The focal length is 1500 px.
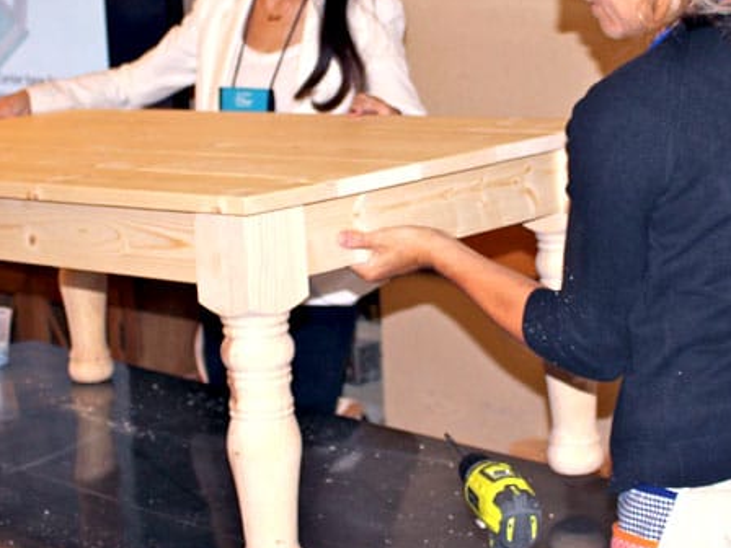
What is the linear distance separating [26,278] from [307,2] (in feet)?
6.89

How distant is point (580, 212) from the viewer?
1475 mm

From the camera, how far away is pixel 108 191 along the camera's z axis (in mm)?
1800

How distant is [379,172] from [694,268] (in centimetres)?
49

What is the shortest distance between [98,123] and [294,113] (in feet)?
1.17

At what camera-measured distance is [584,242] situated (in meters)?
1.48

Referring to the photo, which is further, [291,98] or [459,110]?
[459,110]

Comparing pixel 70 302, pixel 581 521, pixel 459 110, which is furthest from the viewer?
pixel 459 110

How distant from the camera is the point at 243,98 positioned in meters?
2.92

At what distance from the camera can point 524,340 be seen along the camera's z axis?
5.23 ft

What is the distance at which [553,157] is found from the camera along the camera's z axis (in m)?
2.17

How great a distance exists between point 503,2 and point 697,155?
6.91 ft

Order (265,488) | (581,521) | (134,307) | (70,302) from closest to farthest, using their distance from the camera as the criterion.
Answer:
(265,488) → (581,521) → (70,302) → (134,307)

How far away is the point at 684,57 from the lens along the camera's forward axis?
1420 mm

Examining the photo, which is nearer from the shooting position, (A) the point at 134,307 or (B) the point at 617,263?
(B) the point at 617,263

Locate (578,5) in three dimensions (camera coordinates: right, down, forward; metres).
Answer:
(0.47, -0.60, 3.32)

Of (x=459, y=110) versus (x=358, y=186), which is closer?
(x=358, y=186)

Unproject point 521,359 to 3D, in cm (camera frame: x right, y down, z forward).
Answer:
(37, 20, 358)

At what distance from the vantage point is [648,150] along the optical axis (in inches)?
54.9

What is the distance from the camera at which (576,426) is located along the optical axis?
2343 millimetres

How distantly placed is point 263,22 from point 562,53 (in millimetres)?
711

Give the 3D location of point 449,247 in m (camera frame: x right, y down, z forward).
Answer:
(0.10, -0.03, 1.77)

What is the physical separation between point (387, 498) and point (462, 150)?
1.79ft
